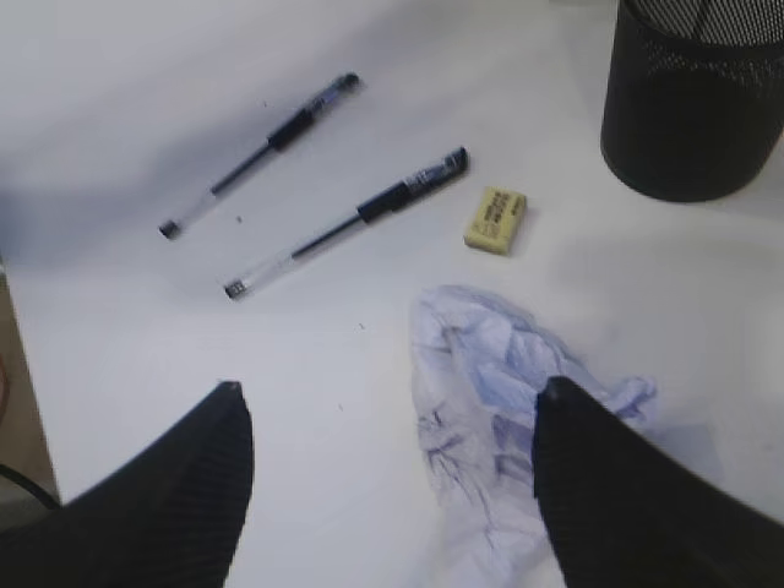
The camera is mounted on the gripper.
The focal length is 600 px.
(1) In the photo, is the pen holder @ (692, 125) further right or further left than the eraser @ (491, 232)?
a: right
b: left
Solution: a
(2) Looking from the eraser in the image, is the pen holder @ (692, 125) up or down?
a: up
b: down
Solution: a
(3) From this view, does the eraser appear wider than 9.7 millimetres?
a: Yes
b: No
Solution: a
